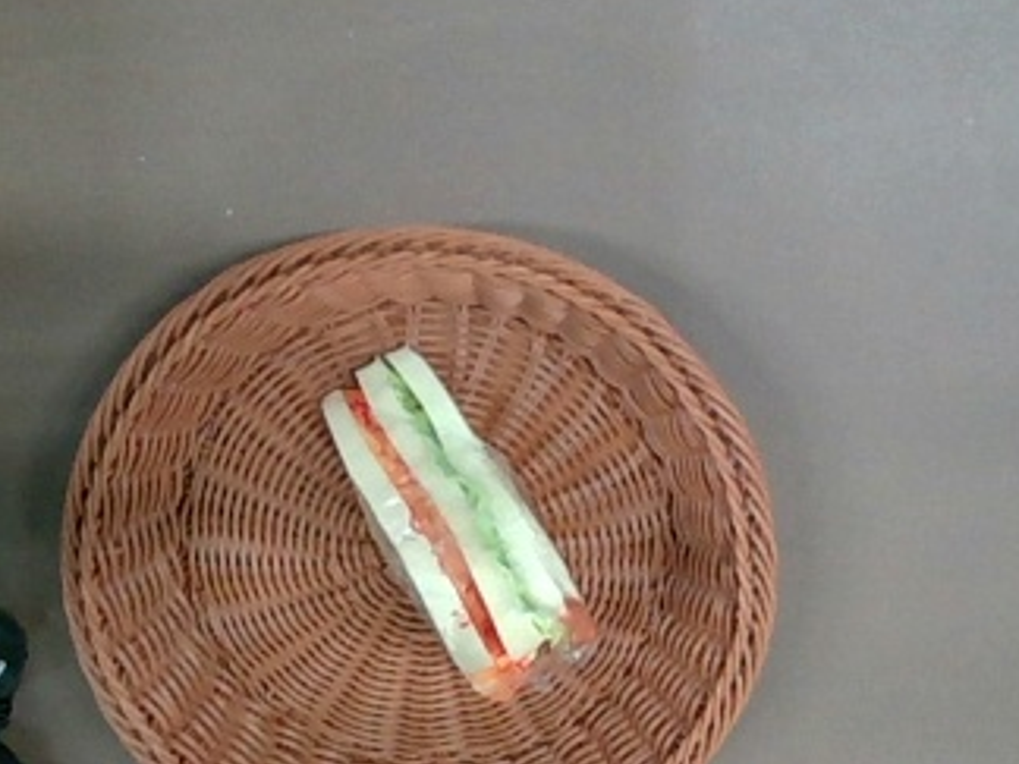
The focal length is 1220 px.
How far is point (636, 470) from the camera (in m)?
0.531
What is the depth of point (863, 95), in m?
0.506
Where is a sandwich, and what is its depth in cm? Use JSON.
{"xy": [451, 523], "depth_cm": 44.9}
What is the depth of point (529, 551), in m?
0.436
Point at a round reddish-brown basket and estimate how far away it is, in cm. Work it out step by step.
Position in the image: (250, 652)
Edges: (64, 561), (775, 561)
Size in pixels = 775 − 64 = 711 px
Actual size ≈ 29.0 cm
Depth = focal length × actual size ÷ size in pixels = 1220 × 29.0 ÷ 711 = 49.8 cm
